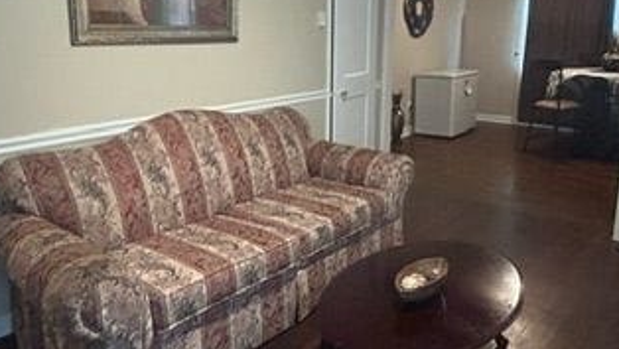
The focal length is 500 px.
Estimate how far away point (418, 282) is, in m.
1.816
